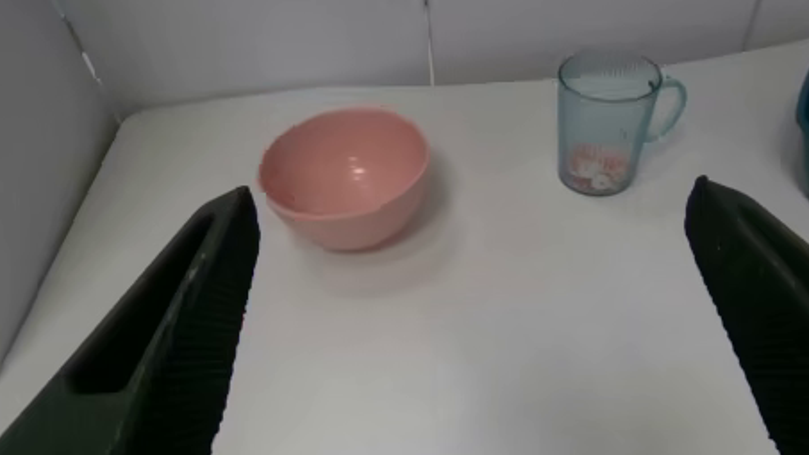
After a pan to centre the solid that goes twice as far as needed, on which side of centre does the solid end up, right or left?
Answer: left
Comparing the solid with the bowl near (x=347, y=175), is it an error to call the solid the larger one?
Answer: yes
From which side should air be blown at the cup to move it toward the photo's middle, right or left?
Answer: right
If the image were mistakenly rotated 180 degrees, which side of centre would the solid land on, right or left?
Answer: left
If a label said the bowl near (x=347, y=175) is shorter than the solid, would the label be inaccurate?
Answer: yes
